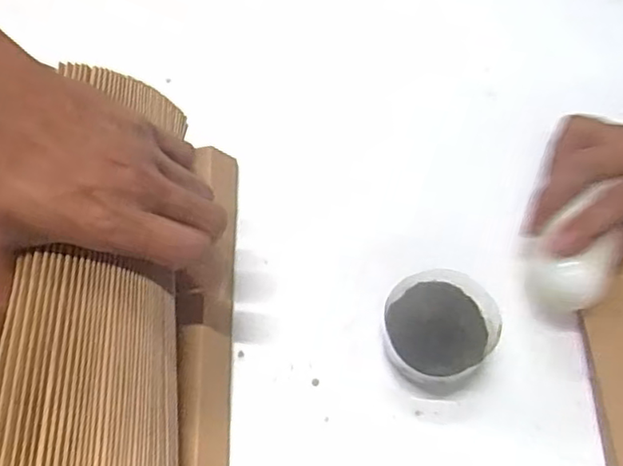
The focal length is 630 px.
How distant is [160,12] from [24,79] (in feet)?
1.098

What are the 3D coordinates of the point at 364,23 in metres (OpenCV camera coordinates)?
(0.047, -0.184, 0.554)

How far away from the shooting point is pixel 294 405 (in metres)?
0.364

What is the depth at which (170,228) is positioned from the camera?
0.306 metres

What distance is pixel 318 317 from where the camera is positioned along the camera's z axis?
38.6 centimetres

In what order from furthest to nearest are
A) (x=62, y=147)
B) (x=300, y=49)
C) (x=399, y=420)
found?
(x=300, y=49), (x=399, y=420), (x=62, y=147)

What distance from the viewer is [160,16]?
59.1 centimetres

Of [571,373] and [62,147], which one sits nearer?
[62,147]

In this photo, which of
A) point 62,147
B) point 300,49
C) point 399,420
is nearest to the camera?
point 62,147

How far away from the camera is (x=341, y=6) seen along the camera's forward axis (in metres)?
0.556

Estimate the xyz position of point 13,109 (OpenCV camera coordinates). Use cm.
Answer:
(-13.0, -5.4, 27.6)

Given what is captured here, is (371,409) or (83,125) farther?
(371,409)

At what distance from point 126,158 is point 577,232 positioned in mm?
239

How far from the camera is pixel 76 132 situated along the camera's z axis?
0.290 metres

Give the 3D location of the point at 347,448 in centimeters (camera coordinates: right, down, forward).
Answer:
(2.0, 12.1, 35.5)

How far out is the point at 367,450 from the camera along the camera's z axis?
1.160 feet

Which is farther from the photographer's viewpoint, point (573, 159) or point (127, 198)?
point (573, 159)

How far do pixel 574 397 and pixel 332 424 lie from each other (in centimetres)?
13.9

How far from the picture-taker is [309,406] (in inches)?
14.32

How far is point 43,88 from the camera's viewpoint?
0.291m

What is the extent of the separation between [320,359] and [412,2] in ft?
1.083

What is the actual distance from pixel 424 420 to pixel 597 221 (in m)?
0.146

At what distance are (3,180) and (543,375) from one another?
0.993 feet
